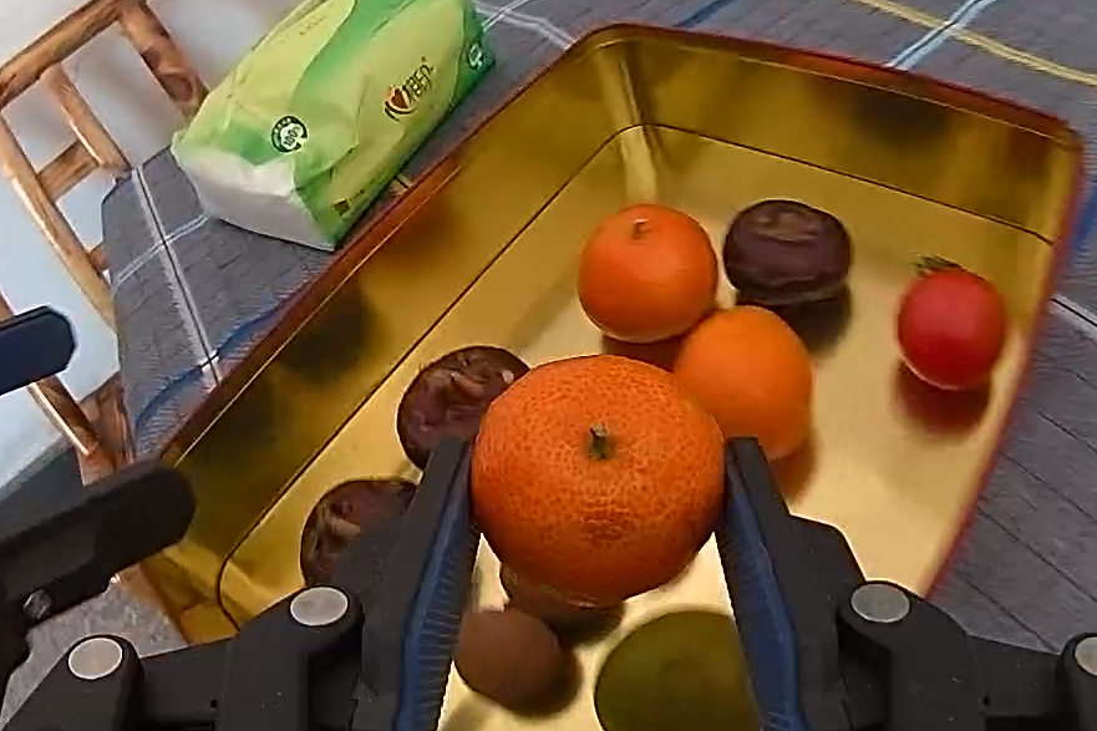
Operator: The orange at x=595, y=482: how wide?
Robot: My estimate is 3.6 centimeters.
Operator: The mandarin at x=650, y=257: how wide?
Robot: My estimate is 3.9 centimeters.
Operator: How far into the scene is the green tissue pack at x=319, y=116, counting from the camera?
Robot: Around 29.6 centimeters.
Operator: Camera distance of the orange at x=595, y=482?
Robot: Its depth is about 10.2 centimeters.
